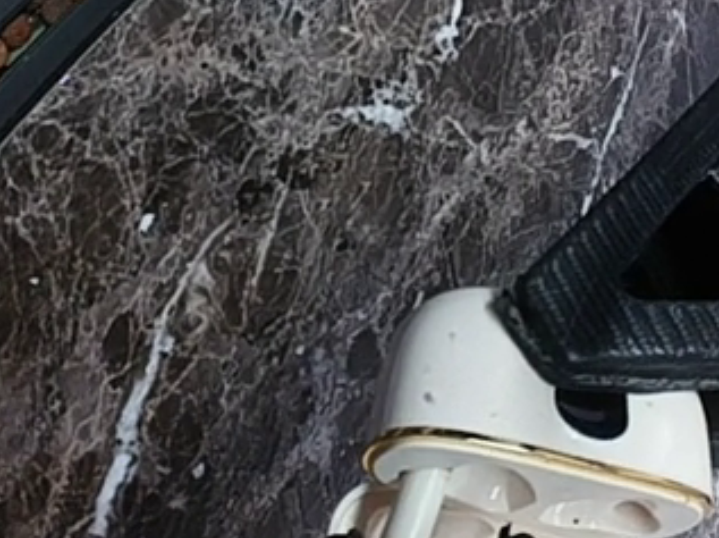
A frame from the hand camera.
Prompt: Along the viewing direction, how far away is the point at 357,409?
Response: 251 millimetres

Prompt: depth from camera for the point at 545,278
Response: 105 millimetres

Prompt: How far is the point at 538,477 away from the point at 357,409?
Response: 153 millimetres

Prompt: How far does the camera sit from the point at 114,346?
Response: 194 millimetres

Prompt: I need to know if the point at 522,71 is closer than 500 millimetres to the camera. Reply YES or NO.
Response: YES

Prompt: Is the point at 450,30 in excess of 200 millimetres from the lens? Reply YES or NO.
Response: YES

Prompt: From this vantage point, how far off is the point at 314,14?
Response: 226 millimetres

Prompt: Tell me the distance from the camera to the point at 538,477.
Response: 100 millimetres

